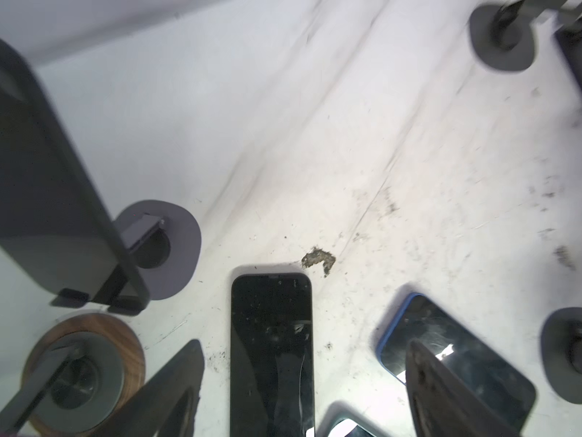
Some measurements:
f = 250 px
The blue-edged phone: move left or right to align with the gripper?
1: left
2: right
1
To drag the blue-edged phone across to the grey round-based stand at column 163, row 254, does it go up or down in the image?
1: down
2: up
2
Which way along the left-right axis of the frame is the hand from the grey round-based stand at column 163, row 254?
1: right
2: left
1
